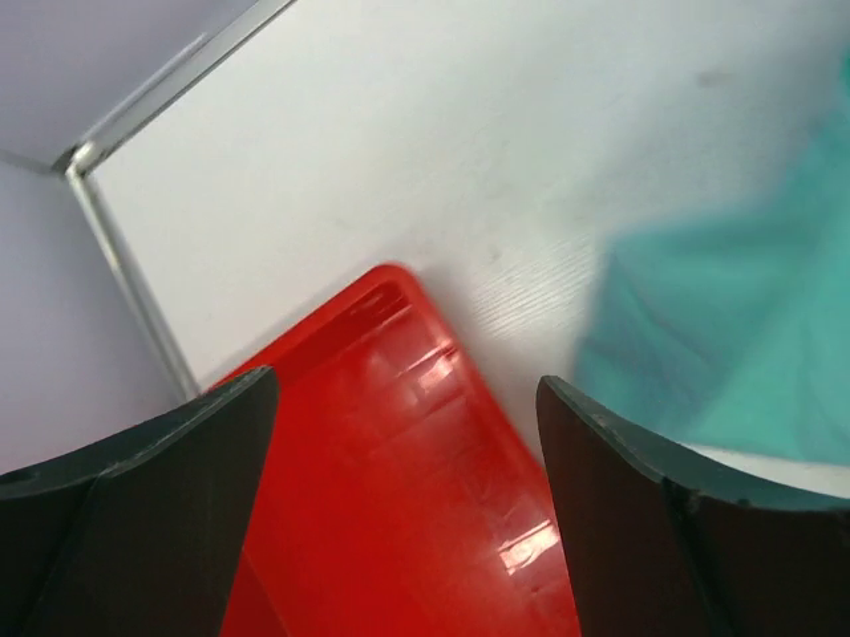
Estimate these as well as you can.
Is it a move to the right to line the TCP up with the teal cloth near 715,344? yes
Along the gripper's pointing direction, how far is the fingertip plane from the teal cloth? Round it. Around 14 cm to go.
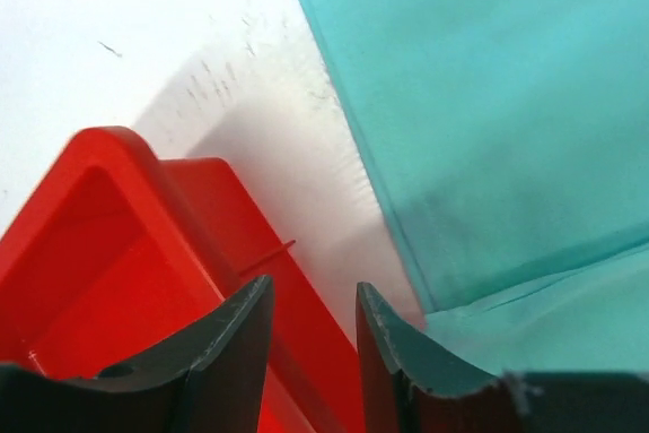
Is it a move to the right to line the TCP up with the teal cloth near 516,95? yes
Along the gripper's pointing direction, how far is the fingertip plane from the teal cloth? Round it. Around 7 cm to go.
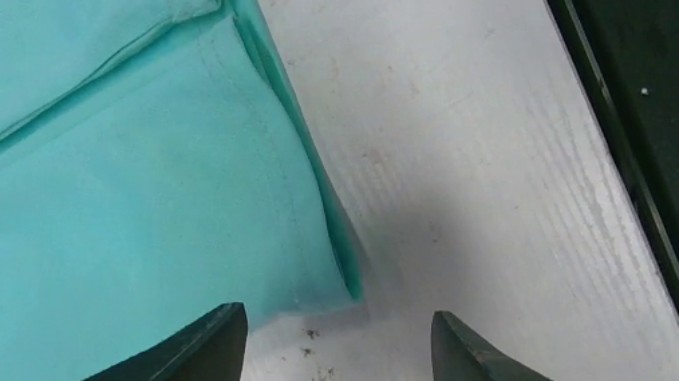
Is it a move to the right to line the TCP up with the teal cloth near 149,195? no
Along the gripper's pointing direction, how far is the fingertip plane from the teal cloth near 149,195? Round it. Around 6 cm to go.
